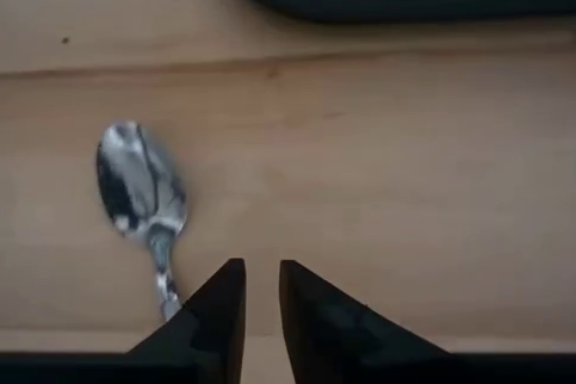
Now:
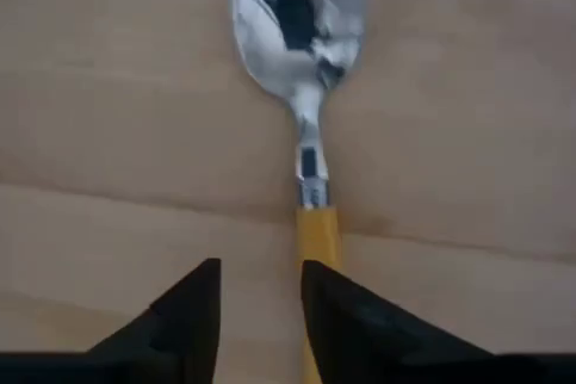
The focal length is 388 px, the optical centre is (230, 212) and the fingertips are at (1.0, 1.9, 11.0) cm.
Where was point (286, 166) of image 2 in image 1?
[151, 293]
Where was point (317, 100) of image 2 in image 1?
[169, 243]
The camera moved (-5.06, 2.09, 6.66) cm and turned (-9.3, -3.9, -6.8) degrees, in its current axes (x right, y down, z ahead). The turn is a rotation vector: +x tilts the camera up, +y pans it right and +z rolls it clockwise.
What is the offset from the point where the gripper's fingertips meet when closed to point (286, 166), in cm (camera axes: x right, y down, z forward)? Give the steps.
Match in image 1: (151, 293)
Lens distortion: small
Without the rotation = (151, 293) rotated by (9.3, 3.9, 6.8) degrees = (174, 220)
Parallax in x = 174 - 286 = -112 px
Pixels from centre = 174 - 230 = -56 px
Depth = (focal length · move right - pixels from centre · move ahead) / parallax = (388 · (-5.06) - (-56) · 6.66) / (-112) = (-1963.28 - (-372.96)) / (-112) = -1590.32 / (-112) = 14.2 cm
Right of the camera = (x - centre x) · depth / focal length = (286 - 230) · 14.2 / 388 = 2.0 cm
Down from the camera = (y - centre y) · depth / focal length = (166 - 212) · 14.2 / 388 = -1.7 cm
Offset = (right, down, depth) - fingertips = (2.0, -1.7, 14.2) - (1.0, 1.9, 11.0) = (1.0, -3.6, 3.2) cm
Would the fingertips close on that exact spot? no
